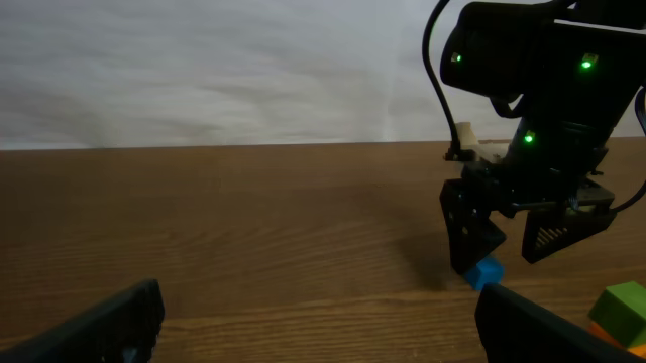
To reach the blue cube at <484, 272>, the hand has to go right.
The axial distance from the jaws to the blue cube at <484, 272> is 19cm.
